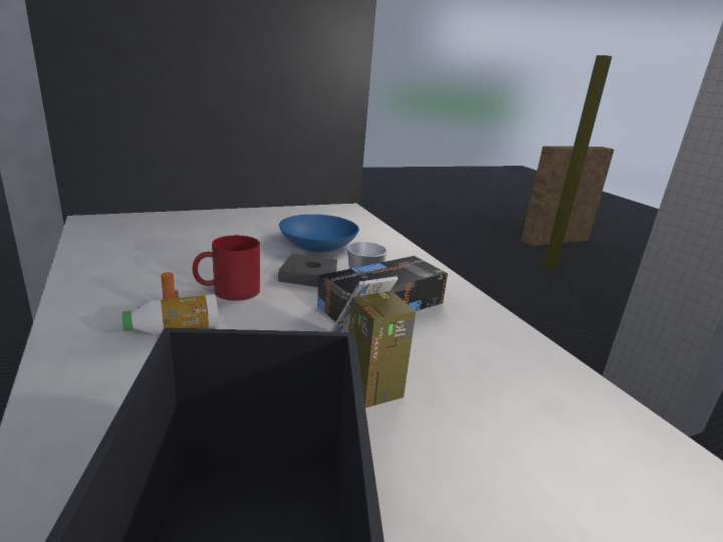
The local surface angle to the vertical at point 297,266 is 90°.
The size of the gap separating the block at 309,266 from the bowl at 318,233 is 4.5 centimeters.
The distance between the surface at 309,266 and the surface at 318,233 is 22.7 centimeters.
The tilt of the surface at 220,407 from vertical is 0°.
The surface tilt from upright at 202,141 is 0°.
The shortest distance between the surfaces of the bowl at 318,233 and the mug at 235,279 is 16.4 centimeters.
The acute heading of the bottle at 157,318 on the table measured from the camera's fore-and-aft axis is 64°.
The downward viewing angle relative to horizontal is 24°.
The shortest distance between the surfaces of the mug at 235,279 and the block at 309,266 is 4.4 centimeters.
